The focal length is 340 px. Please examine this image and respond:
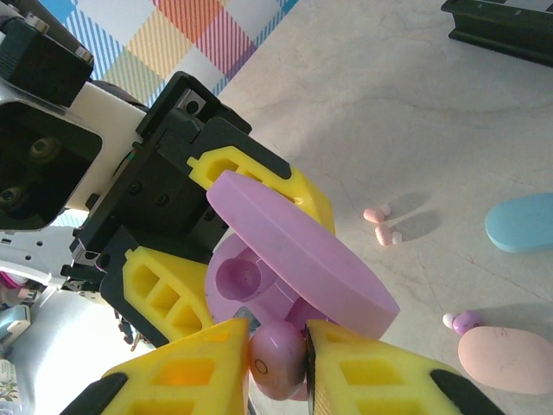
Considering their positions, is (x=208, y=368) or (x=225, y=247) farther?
(x=225, y=247)

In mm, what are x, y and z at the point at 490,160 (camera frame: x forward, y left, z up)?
(312, -202, 45)

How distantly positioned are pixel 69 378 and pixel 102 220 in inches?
23.02

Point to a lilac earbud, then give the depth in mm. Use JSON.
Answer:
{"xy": [467, 322], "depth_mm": 263}

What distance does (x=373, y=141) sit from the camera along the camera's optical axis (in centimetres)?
39.8

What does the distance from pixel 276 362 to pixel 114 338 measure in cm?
55.3

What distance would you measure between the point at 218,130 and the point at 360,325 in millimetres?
87

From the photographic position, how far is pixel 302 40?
0.56 metres

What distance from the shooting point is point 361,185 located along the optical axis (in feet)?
1.26

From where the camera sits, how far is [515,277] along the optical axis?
26.5cm

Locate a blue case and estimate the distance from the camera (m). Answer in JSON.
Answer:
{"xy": [523, 223], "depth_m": 0.255}

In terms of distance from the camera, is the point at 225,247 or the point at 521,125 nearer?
the point at 225,247

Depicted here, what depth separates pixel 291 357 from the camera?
82 millimetres

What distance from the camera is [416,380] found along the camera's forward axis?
60 millimetres

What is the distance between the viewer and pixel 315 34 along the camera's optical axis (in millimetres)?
550

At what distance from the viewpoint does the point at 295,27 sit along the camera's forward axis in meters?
0.59

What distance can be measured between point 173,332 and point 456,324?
0.779 feet

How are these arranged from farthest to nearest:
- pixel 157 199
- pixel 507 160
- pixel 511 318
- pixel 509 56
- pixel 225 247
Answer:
pixel 509 56, pixel 507 160, pixel 511 318, pixel 157 199, pixel 225 247

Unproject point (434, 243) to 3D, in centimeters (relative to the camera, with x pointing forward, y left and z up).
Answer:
(31.2, -14.9, -3.2)
